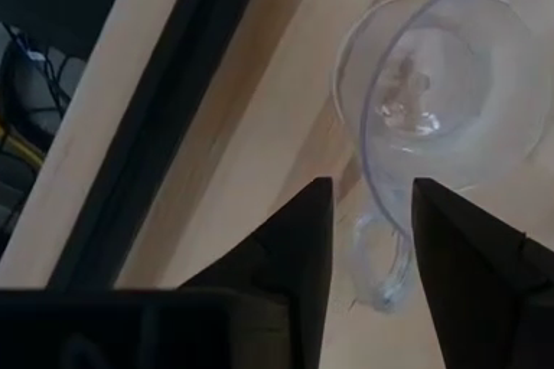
Looking through the camera, the small handle seen at [383, 263] is about 7.7 inches away.
To line the gripper up with the small handle seen at [383, 263], it should move 0.3 inches right and 2.6 inches down.
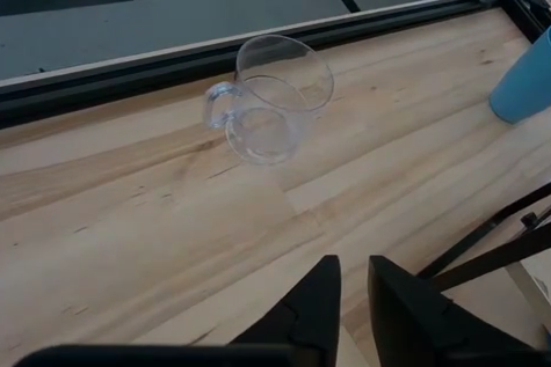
Looking through the camera, the cup seen at [541, 75] is about 16.5 inches away.
To line the gripper up with the cup seen at [541, 75], it should move 9.2 inches right and 2.3 inches up.
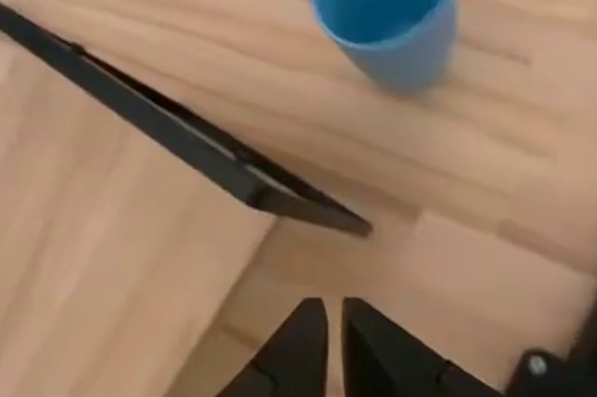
Looking through the camera, the blue cup seen at [387, 5] is about 13.8 inches away.
To line the gripper up with the blue cup seen at [387, 5], it should move 2.1 inches right and 3.0 inches up.
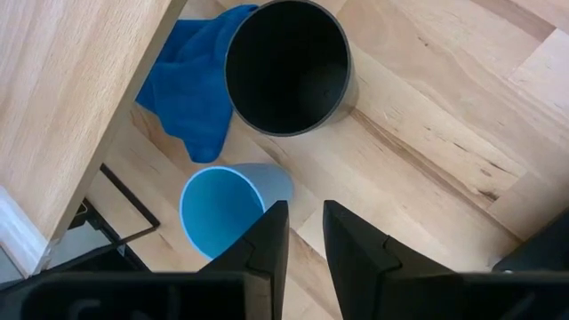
Looking through the camera, the black cup seen at [286, 66] is about 9.2 inches away.
To line the gripper up with the blue cloth seen at [192, 84], it should move 4.3 inches left and 1.0 inches up.
